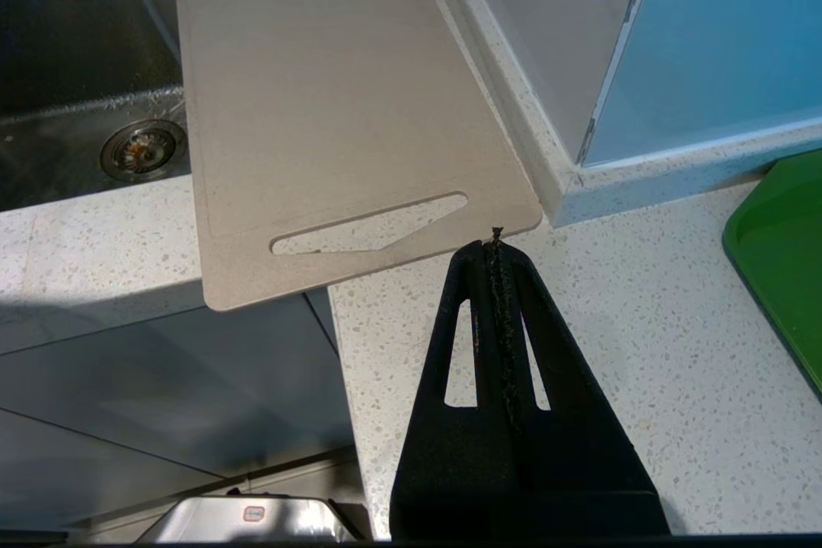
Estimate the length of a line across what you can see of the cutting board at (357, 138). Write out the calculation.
Actual span: about 25.1 cm
Endpoints: (191, 156), (497, 123)
Apparent span = sqrt((497 - 191)^2 + (156 - 123)^2) = 308 px
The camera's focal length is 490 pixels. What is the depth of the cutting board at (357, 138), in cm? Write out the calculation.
Depth = focal length * actual span / apparent span = 490 * 25.1 / 308 = 39.9 cm
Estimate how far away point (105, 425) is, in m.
0.555
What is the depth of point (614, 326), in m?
0.325
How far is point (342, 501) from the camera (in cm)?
107.9
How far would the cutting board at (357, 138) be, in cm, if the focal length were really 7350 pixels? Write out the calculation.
Depth = focal length * actual span / apparent span = 7350 * 25.1 / 308 = 599.0 cm
